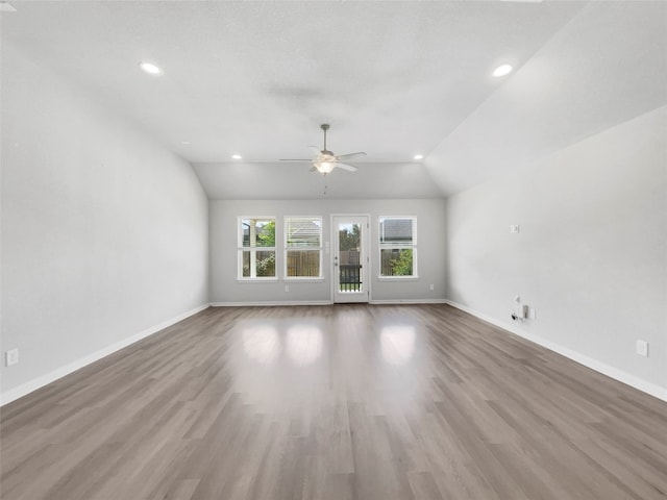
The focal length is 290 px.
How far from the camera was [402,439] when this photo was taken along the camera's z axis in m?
1.85

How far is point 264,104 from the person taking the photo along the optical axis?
3316 millimetres

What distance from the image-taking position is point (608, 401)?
2.31 m

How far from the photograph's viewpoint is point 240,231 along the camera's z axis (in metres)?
6.70

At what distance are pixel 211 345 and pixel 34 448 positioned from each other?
203 centimetres

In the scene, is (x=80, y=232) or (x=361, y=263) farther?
(x=361, y=263)

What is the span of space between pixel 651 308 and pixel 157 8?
454cm

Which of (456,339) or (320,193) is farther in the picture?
(320,193)

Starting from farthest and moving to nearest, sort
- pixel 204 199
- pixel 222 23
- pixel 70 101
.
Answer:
pixel 204 199 → pixel 70 101 → pixel 222 23

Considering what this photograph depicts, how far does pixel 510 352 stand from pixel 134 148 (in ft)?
17.9

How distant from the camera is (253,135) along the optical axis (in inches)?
166

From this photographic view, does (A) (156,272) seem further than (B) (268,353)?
Yes

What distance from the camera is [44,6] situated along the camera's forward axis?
2010mm

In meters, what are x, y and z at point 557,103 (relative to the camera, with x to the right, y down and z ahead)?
(2.22, -1.46, 2.88)

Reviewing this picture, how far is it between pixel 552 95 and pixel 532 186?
138cm

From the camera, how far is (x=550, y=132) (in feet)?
10.7

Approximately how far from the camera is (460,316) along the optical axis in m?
5.37

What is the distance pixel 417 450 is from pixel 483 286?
4.08m

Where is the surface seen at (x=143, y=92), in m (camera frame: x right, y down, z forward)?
(-2.04, -1.69, 3.10)

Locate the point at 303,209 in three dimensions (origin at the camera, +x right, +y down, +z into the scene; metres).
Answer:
(-0.69, -0.93, 6.71)

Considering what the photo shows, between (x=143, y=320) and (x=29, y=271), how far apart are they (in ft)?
5.80

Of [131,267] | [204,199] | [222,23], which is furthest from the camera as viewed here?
[204,199]

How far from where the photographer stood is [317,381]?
2711 mm
